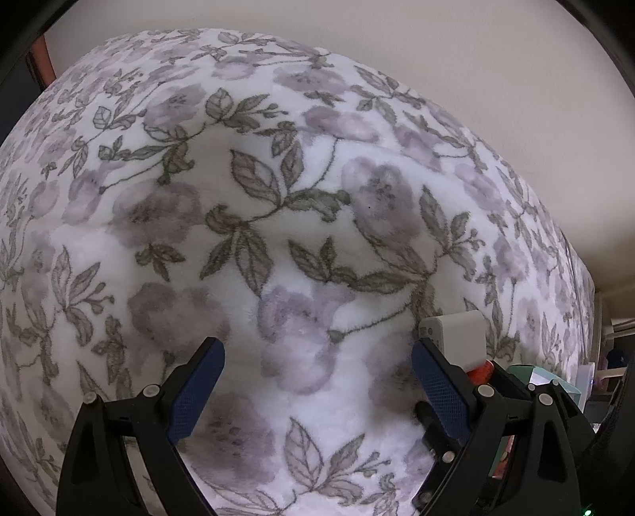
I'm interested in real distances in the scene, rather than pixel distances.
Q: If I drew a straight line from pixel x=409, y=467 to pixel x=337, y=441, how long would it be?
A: Going straight from pixel x=409, y=467 to pixel x=337, y=441 covers 67 mm.
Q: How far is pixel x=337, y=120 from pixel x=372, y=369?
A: The estimated distance from pixel x=372, y=369 to pixel x=337, y=120 is 197 mm.
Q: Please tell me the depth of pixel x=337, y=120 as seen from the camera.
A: Seen from the camera, pixel x=337, y=120 lies at a depth of 182 mm.
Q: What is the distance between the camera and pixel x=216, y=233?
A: The z-distance from the camera to pixel x=216, y=233 is 141 mm.
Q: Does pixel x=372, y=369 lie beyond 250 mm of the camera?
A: No.
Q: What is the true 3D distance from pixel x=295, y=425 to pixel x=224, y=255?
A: In the real scene, pixel x=295, y=425 and pixel x=224, y=255 are separated by 110 mm, point to point.
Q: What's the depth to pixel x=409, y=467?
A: Pixel x=409, y=467 has a depth from the camera of 127 mm.
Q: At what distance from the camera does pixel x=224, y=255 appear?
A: The distance from the camera to pixel x=224, y=255 is 139 mm.
